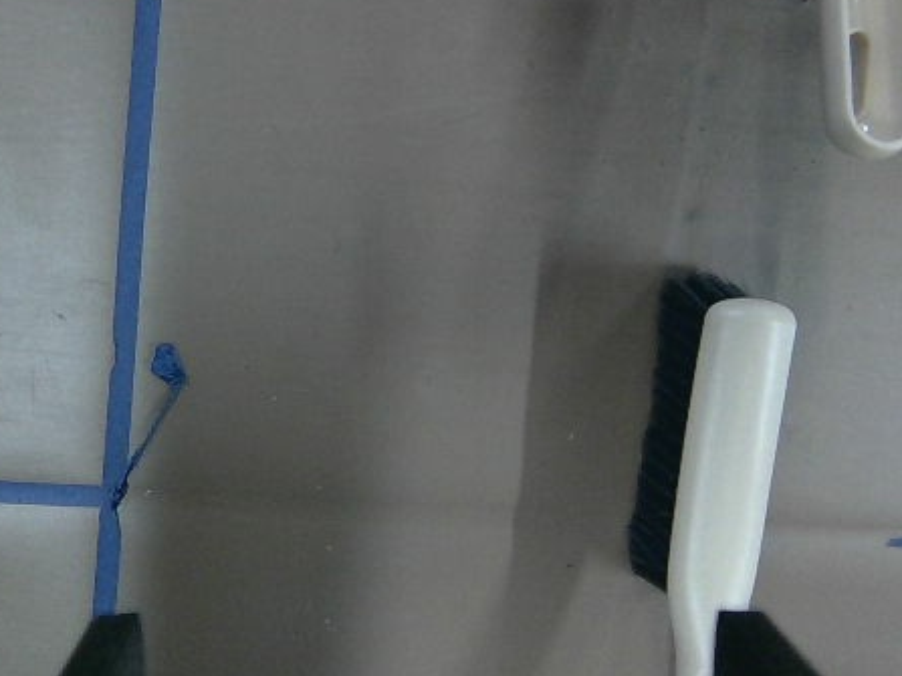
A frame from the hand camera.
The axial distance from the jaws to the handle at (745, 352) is 0.215 m.
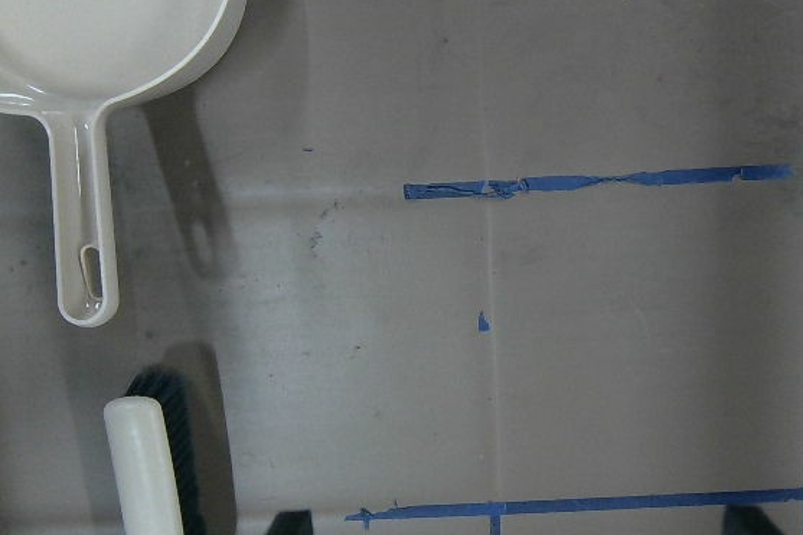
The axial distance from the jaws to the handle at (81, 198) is 0.237 m.
